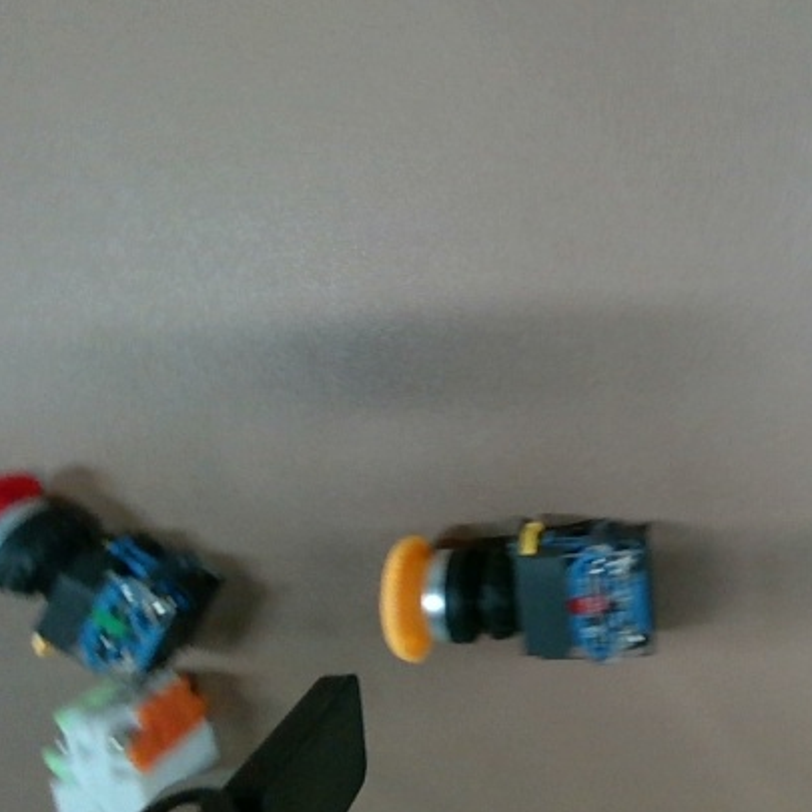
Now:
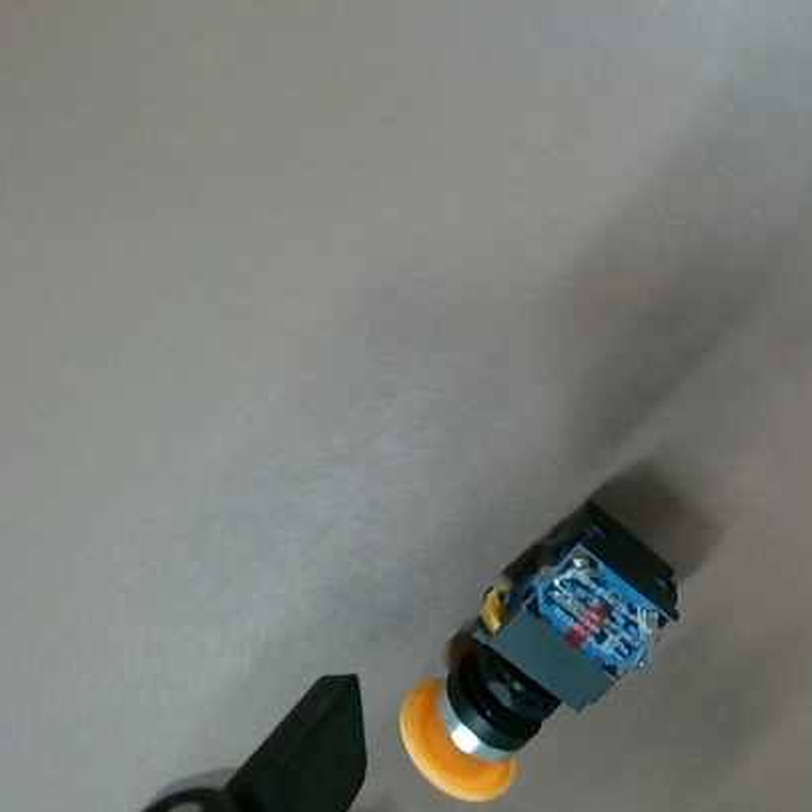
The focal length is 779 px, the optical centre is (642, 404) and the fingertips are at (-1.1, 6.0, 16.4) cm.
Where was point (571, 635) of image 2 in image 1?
[572, 603]
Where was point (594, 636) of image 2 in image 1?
[585, 617]
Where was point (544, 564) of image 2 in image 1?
[595, 540]
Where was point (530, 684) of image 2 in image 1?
[511, 608]
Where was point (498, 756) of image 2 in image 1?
[440, 636]
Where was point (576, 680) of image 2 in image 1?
[547, 634]
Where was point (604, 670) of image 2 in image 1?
[571, 645]
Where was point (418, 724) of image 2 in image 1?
[405, 565]
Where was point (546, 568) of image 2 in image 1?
[598, 545]
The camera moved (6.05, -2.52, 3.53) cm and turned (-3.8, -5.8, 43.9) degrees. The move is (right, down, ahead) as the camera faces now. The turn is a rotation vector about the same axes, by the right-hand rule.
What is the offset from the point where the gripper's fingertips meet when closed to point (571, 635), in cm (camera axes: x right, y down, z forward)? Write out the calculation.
Match in image 1: (572, 603)
Lens distortion: small
With the camera's turn undone = (572, 603) rotated by (3.8, 5.8, -43.9) degrees = (781, 519)
Shift in x = 781 - 571 = 210 px
Pixels from centre = 781 - 642 = 139 px
Depth = (focal length * move right - pixels from centre * move ahead) / shift = (779 * 6.05 - 139 * 3.53) / 210 = (4712.95 - 490.67) / 210 = 4222.28 / 210 = 20.1 cm
Right of the camera = (x - centre x) * depth / focal length = (571 - 642) * 20.1 / 779 = -1.8 cm
Down from the camera = (y - centre y) * depth / focal length = (635 - 404) * 20.1 / 779 = 6.0 cm
From the fingertips = (right, down, depth) - fingertips = (-1.8, 6.0, 20.1) - (-1.1, 6.0, 16.4) = (-0.7, 0.0, 3.7) cm
Is that point where the fingertips would close? no
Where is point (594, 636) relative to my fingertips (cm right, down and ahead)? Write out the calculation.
Match in image 1: (585, 617)
Lens distortion: small
With the camera's turn undone = (585, 617) rotated by (3.8, 5.8, -43.9) degrees = (800, 520)
Shift in x = 800 - 594 = 206 px
Pixels from centre = 800 - 642 = 158 px
Depth = (focal length * move right - pixels from centre * move ahead) / shift = (779 * 6.05 - 158 * 3.53) / 206 = (4712.95 - 557.74) / 206 = 4155.21 / 206 = 20.2 cm
Right of the camera = (x - centre x) * depth / focal length = (594 - 642) * 20.2 / 779 = -1.2 cm
Down from the camera = (y - centre y) * depth / focal length = (636 - 404) * 20.2 / 779 = 6.0 cm
From the fingertips = (right, down, depth) - fingertips = (-1.2, 6.0, 20.2) - (-1.1, 6.0, 16.4) = (-0.1, 0.0, 3.8) cm
Is that point where the fingertips would close? no
